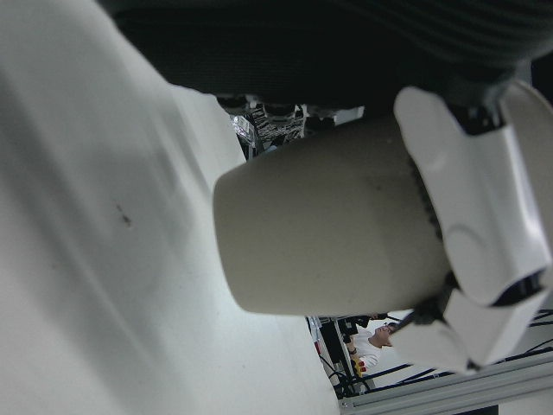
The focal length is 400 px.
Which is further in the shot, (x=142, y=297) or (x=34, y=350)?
(x=142, y=297)

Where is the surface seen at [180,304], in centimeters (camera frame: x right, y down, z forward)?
(-4.7, 4.7, 19.2)

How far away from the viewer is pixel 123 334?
141mm

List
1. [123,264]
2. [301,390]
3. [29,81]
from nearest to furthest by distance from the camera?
1. [29,81]
2. [123,264]
3. [301,390]

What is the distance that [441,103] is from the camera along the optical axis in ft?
0.25

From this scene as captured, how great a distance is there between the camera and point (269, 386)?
0.30 meters

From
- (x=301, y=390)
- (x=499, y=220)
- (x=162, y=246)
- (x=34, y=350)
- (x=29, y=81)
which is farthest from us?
(x=301, y=390)

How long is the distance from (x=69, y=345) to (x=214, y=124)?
284mm

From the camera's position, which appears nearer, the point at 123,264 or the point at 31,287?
the point at 31,287

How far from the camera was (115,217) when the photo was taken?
0.16m

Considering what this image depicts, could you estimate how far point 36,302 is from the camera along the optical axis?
106 millimetres

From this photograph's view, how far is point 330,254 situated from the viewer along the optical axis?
11.0 centimetres

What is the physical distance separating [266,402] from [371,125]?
238mm

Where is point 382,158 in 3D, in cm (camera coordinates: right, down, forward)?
(2.8, -1.3, 10.6)

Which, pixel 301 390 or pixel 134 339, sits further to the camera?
pixel 301 390

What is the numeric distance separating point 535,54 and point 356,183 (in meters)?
0.05

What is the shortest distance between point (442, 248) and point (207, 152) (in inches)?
9.69

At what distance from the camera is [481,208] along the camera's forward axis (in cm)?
7.6

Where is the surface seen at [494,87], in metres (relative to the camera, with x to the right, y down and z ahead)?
(0.038, -0.020, 0.069)

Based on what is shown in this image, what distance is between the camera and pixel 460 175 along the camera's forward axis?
77 millimetres

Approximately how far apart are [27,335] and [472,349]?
4.28 inches

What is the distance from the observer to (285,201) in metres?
0.11

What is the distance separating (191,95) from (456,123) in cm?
27.7
